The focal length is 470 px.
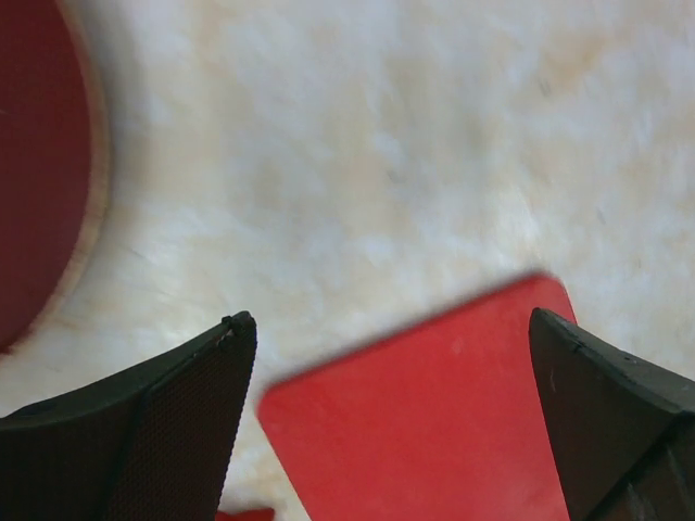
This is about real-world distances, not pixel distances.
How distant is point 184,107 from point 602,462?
0.827ft

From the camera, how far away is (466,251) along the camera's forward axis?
0.903 feet

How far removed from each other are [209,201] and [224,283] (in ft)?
0.16

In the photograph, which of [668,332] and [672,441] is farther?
[668,332]

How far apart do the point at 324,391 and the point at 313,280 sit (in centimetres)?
6.8

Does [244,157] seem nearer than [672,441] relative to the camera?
No

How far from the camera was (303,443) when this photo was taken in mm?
292

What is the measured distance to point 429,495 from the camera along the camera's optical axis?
0.981 feet

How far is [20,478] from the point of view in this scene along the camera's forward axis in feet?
0.19

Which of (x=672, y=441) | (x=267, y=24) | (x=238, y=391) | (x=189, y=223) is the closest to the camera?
(x=672, y=441)

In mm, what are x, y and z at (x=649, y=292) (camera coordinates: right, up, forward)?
(193, -21, 280)

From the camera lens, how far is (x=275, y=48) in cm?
25.5

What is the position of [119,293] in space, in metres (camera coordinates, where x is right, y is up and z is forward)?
(-0.130, -0.019, 0.281)

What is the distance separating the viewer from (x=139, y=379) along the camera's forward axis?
94 mm

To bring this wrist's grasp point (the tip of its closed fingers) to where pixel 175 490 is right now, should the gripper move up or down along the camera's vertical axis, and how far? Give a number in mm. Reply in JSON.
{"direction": "down", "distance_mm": 27}

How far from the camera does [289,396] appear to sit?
285 millimetres

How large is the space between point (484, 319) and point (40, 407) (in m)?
0.24

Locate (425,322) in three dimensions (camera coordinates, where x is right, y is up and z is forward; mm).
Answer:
(47, -38, 282)

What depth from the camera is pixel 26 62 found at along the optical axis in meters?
0.26

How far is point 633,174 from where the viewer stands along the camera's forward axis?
0.27 m

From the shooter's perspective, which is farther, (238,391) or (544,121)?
(544,121)

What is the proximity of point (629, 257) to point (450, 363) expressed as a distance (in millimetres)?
130

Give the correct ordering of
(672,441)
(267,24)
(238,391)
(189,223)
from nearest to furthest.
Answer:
(672,441) < (238,391) < (267,24) < (189,223)

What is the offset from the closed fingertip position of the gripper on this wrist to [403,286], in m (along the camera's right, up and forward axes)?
(0.019, 0.004, 0.131)

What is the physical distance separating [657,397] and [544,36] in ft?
0.78

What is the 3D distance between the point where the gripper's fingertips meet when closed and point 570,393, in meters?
0.06

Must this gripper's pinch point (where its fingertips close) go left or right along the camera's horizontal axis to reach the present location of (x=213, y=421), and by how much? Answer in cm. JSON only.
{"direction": "left", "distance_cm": 4.6}
